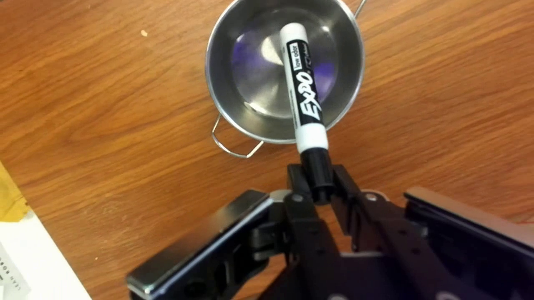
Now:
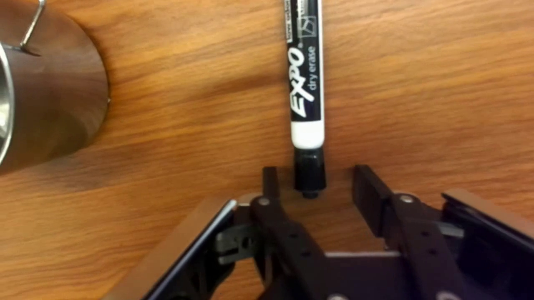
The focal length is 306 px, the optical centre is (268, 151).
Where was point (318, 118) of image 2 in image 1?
moved
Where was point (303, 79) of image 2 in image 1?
moved
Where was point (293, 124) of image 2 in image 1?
moved
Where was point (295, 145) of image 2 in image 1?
moved
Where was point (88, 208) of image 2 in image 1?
hidden
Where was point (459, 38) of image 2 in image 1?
out of view
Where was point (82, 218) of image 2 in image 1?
hidden
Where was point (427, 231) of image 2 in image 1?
on the gripper
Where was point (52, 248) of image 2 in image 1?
hidden
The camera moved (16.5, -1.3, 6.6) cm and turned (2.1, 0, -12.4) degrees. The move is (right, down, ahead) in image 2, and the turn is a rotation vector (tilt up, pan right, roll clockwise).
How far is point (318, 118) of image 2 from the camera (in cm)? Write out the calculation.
In image 1: it moved, so can't triangulate
Depth by eye ≈ 16.5 cm
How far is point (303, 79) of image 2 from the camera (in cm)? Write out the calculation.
In image 1: it moved, so can't triangulate
Depth by eye ≈ 16.0 cm
